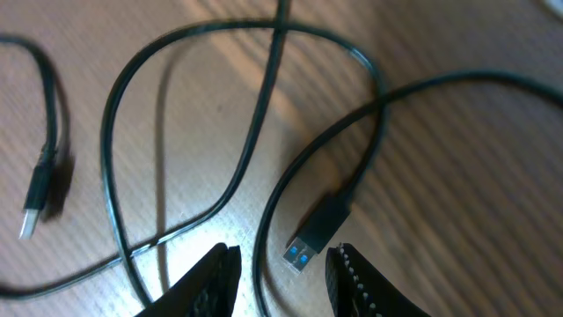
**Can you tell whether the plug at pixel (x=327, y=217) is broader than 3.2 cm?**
no

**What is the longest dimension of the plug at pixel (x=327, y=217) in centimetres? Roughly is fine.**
4 cm

